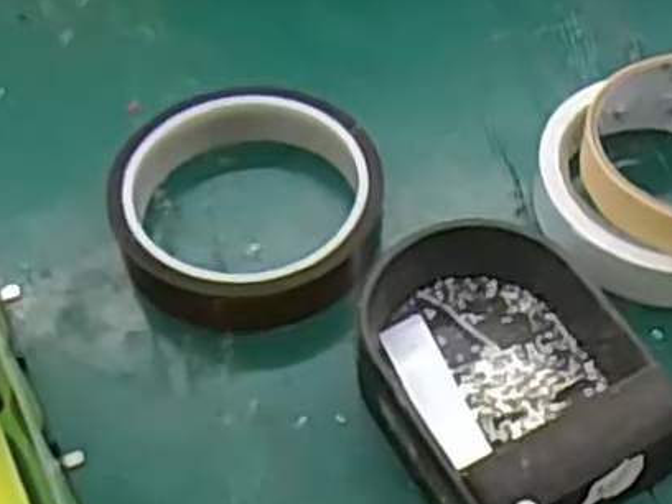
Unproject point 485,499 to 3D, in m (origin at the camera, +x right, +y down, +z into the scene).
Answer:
(0.040, 0.067, 0.294)

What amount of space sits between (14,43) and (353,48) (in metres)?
0.133

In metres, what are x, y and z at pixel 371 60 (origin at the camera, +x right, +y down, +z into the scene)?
(0.015, -0.078, 0.448)

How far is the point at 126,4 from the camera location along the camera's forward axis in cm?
47.3

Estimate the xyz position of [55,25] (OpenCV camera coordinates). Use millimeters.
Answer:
(-112, -91, 463)

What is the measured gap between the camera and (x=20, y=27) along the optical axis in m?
0.460

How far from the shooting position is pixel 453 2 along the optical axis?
0.467 meters

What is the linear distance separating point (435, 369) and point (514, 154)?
10.6 centimetres

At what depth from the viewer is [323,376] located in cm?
35.9

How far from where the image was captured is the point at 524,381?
0.342 metres

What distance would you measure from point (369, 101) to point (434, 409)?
143 mm

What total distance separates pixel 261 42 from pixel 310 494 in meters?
0.202

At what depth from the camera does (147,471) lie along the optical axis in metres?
0.341

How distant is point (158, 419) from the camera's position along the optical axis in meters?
0.353

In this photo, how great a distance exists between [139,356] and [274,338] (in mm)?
44

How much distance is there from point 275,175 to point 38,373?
0.113m

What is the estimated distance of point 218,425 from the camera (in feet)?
1.150

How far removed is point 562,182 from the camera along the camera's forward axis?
37.6 cm
